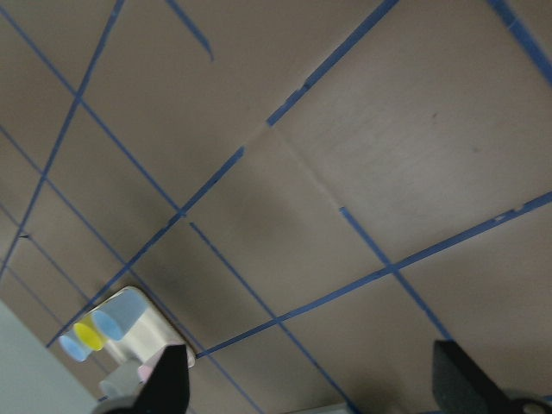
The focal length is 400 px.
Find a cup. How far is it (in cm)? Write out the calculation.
Pixel: (119, 312)
Opposite edges: (100, 331), (142, 297)
Apparent size = sqrt((142 - 100)^2 + (331 - 297)^2) = 54 px
Actual size: about 10.4 cm
Distance = focal length * actual size / apparent size = 400 * 10.4 / 54 = 77.0 cm
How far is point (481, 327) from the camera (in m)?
0.502
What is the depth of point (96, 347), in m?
0.853
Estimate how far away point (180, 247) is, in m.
0.685
